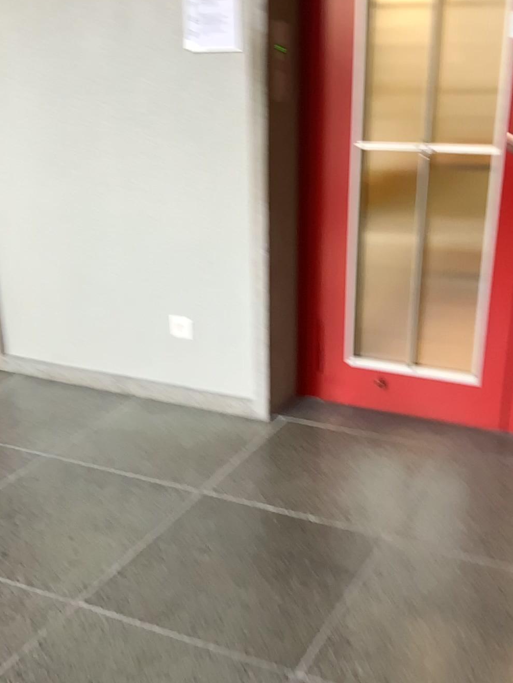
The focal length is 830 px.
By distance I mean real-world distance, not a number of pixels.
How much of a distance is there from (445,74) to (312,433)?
1.42m

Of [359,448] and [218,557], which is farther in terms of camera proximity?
[359,448]

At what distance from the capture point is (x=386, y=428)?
3359 mm

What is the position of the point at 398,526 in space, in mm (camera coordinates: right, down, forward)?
(458, 599, 2661)

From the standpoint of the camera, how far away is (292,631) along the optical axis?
217cm

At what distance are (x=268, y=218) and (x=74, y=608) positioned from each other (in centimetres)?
164

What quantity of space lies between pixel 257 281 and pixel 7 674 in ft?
5.82

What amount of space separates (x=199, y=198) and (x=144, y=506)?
125 centimetres

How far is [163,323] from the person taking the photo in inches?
141

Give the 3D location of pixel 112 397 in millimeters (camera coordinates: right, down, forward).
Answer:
(-632, 250, 3667)

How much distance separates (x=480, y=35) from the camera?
2.94 meters

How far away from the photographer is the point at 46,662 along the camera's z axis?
6.76 feet

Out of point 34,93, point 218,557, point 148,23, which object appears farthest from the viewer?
point 34,93

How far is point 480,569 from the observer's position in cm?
242

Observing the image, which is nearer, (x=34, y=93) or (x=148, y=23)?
(x=148, y=23)

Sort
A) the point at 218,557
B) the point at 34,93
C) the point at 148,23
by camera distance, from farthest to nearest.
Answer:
the point at 34,93 > the point at 148,23 > the point at 218,557

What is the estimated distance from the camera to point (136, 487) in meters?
2.92

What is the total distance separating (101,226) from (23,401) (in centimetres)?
84

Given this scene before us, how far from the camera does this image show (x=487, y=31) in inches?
115

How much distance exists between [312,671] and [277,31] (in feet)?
7.15

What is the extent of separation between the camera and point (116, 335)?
12.2ft

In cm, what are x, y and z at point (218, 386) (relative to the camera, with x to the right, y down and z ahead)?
(-16, 19, 354)
